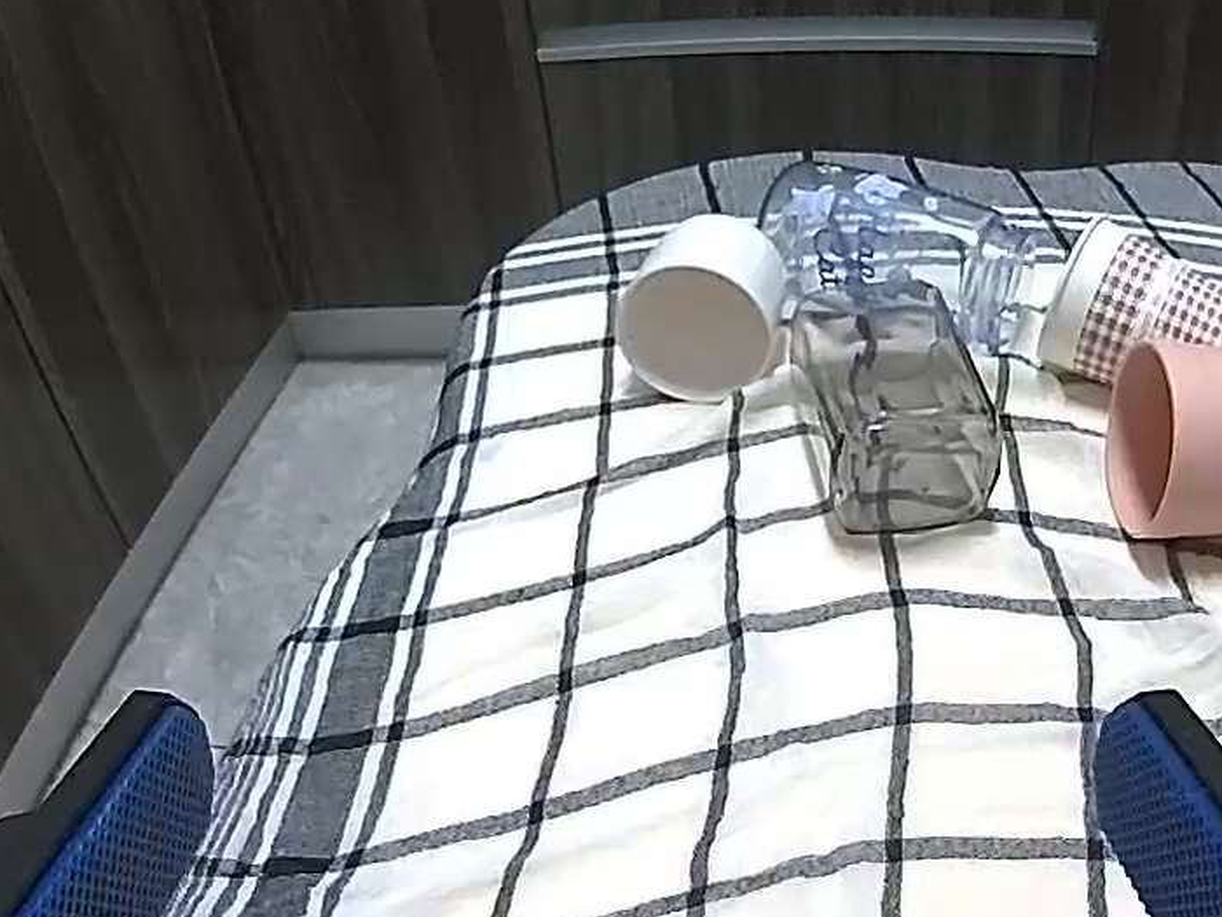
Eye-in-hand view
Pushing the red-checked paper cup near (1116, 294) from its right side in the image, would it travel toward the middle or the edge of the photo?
The middle.
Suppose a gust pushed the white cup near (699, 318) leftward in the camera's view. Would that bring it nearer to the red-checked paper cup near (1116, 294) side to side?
No.
